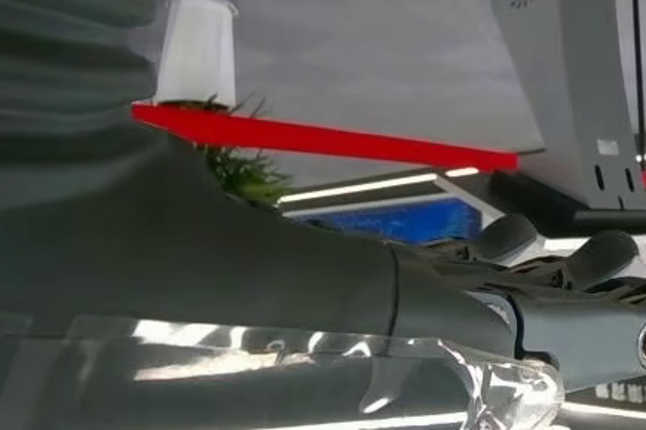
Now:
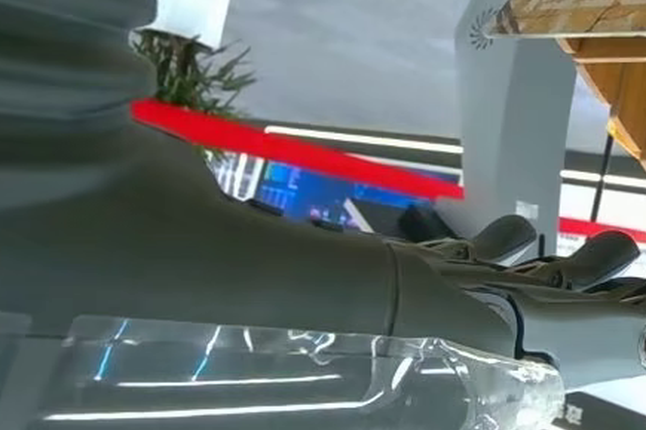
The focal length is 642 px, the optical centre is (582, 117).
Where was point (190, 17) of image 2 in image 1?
[200, 79]
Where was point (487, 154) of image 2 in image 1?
[558, 100]
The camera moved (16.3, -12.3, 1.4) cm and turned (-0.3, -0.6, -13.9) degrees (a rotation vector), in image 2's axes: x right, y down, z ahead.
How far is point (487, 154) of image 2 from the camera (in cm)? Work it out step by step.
In image 1: (558, 100)
Lens distortion: small
Corrected for the turn = (558, 100) rotated by (0.3, 0.6, 13.9) degrees = (570, 92)
Disparity in x = 570 - 487 = 83 px
Pixels from centre = 570 - 582 = -12 px
Depth = (focal length * move right - pixels from centre * move ahead) / disparity = (642 * 16.3 - (-12) * 1.4) / 83 = (10464.6 - (-16.8)) / 83 = 10481.4 / 83 = 126.3 cm
